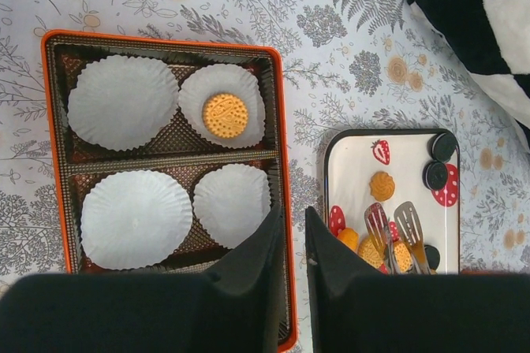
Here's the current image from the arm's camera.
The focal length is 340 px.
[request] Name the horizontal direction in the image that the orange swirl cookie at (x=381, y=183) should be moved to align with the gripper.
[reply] Left
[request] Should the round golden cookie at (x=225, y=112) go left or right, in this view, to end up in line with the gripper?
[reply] Right
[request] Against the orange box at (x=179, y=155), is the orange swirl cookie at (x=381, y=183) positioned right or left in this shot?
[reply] Right
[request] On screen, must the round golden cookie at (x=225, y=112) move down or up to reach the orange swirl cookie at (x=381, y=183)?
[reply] Down
